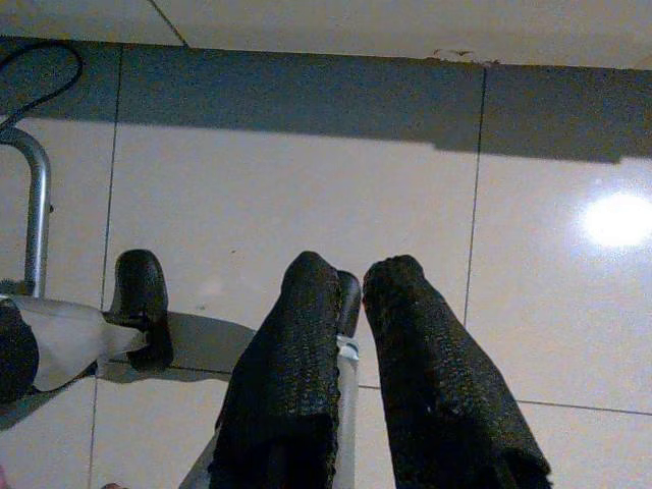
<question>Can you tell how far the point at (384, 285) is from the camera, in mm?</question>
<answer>93 mm</answer>
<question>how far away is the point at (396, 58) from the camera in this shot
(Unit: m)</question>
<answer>0.632 m</answer>
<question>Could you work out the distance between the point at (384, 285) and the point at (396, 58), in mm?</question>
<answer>617 mm</answer>
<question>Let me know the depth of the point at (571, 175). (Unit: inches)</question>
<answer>24.3 in</answer>
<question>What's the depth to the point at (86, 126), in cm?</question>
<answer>65.9 cm</answer>
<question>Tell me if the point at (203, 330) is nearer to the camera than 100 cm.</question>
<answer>yes</answer>
